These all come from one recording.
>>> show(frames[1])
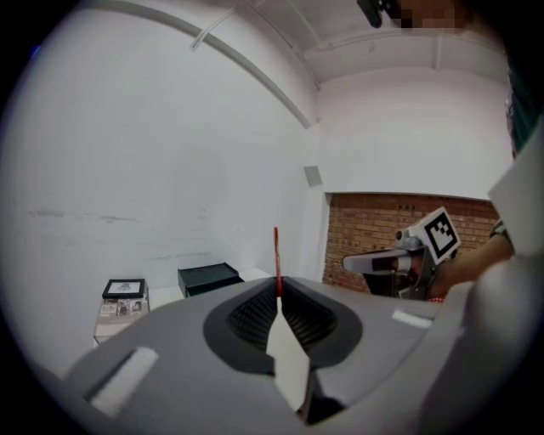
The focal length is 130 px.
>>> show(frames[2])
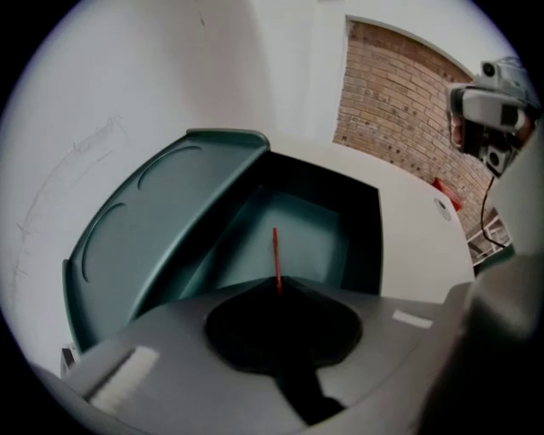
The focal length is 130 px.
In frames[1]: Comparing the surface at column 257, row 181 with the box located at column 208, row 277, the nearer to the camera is the box located at column 208, row 277.
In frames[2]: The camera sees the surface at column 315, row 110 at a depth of 666 millimeters.
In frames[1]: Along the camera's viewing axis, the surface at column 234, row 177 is 642 millimeters out.
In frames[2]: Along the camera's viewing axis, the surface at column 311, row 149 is 262 millimeters out.
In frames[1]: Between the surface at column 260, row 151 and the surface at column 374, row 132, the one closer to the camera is the surface at column 260, row 151.
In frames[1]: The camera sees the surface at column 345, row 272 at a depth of 1171 millimeters.
